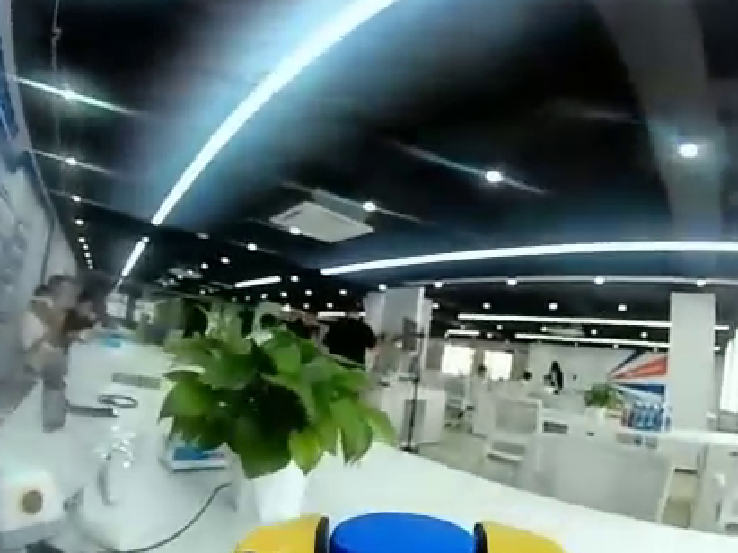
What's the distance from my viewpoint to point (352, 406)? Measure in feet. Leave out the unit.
1.7
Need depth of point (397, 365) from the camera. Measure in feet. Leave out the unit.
14.1
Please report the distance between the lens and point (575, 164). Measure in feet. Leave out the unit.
8.8
